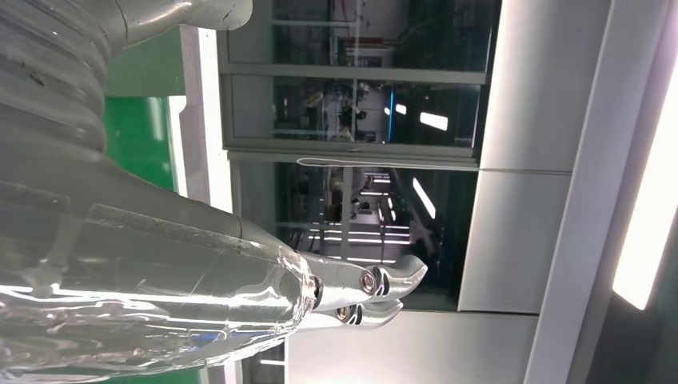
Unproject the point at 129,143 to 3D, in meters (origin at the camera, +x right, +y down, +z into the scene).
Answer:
(-0.431, -0.107, 0.702)

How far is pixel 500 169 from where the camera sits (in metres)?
2.80

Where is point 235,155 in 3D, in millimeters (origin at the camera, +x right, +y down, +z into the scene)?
(-864, -336, 2872)

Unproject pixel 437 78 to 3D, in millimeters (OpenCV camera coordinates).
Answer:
(770, -914, 2683)

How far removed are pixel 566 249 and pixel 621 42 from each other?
159.0 cm

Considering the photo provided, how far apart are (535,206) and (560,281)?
0.70m

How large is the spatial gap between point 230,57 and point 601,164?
3.02 m

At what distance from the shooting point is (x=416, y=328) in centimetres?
324.5

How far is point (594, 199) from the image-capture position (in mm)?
2705

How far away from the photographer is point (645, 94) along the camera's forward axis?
2462mm

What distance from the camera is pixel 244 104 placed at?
9.405 ft

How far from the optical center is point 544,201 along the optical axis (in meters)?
2.84

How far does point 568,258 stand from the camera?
285.8cm

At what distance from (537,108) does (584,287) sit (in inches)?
62.36

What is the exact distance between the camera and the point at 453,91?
9.054 ft

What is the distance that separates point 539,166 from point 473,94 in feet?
2.59

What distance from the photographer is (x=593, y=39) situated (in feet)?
8.17

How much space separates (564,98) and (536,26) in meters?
0.58
